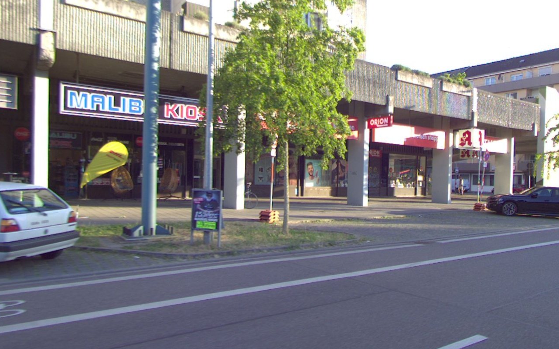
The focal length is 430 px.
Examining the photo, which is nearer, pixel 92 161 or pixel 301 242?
pixel 301 242

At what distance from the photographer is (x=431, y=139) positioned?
80.9ft

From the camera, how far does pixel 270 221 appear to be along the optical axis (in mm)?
14210

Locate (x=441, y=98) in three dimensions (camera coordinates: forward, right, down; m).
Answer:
(22.77, 8.65, -3.91)

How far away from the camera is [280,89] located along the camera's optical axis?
9705 millimetres

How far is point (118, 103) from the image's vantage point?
15364 mm

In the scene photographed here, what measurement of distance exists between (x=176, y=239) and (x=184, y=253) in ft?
4.85

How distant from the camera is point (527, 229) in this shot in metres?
14.5

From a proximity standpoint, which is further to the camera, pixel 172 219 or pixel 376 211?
pixel 376 211

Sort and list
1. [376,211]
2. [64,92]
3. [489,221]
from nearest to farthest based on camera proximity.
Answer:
[64,92]
[489,221]
[376,211]

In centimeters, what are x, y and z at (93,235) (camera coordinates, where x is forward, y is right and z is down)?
(1024, -432, 138)

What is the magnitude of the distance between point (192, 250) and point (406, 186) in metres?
25.4

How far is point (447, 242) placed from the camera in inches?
450

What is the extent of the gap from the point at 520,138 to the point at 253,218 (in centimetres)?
3017

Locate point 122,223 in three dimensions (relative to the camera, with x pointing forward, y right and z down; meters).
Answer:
(12.42, -4.43, 1.33)

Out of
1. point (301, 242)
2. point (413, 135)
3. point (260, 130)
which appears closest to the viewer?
point (301, 242)

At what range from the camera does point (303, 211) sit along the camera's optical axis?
17296mm

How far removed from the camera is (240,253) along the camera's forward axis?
9.17 metres

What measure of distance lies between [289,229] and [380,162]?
1918 cm

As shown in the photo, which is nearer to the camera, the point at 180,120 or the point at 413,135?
the point at 180,120

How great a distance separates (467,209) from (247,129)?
47.8 feet

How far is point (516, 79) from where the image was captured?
5849 centimetres

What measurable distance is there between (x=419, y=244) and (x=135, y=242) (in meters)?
6.92
